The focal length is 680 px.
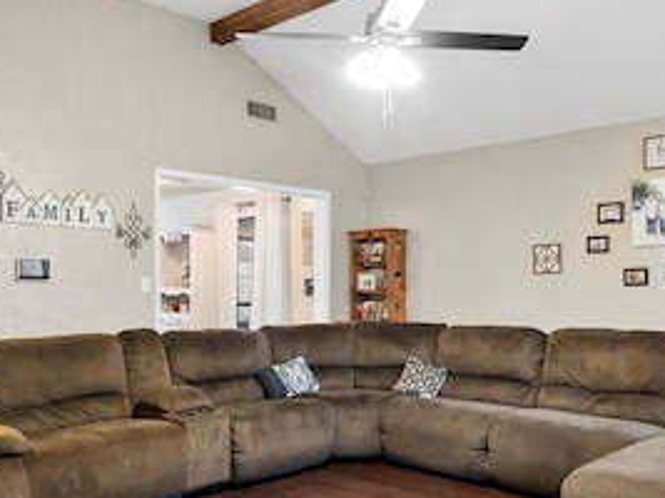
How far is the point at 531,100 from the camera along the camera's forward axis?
5.73 meters

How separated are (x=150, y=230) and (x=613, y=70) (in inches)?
148

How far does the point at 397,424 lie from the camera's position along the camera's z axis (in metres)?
4.70

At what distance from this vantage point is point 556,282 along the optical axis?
5887 mm

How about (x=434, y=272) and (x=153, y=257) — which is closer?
(x=153, y=257)

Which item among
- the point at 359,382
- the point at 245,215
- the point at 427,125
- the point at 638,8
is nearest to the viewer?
the point at 638,8

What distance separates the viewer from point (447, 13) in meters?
5.02

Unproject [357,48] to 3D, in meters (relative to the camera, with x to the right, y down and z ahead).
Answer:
(0.21, -1.59, 5.63)

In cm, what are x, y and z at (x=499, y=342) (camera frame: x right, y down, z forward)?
(123, 70, 495)

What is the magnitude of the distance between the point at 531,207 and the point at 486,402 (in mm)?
2073

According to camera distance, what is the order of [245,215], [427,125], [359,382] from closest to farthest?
[359,382] < [427,125] < [245,215]

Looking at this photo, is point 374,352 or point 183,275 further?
point 183,275

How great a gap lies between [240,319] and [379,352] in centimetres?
415

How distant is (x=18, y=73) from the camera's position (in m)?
4.86

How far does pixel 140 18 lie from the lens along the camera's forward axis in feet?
18.4

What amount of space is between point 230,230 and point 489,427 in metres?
5.77

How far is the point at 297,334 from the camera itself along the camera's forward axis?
5367 millimetres

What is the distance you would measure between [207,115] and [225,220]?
11.3 feet

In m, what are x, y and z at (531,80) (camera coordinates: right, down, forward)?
(1.59, -1.31, 5.52)

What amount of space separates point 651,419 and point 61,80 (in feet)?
15.2

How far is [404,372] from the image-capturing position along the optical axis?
205 inches

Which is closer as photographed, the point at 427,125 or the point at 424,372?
the point at 424,372

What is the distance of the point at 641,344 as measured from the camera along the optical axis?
4323mm
